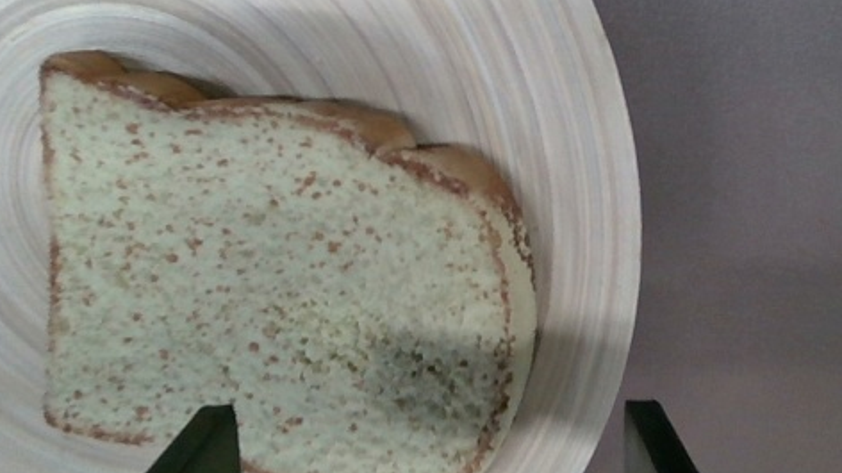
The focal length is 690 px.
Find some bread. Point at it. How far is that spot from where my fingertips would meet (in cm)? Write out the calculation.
Where the fingertips would meet: at (431, 419), depth: about 16.4 cm
Bread: at (259, 272), depth: about 18.6 cm
Forward = object depth - fingertip depth = 18.6 - 16.4 = 2.2 cm
Right of the fingertips: about -4.8 cm
Down from the fingertips: about -3.2 cm
Distance = sqrt(forward^2 + right^2 + down^2) = sqrt(2.2^2 + (-4.8)^2 + (-3.2)^2) = 6.2 cm
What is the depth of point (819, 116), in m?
0.196
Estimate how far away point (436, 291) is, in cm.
17.6
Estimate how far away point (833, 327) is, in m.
0.212
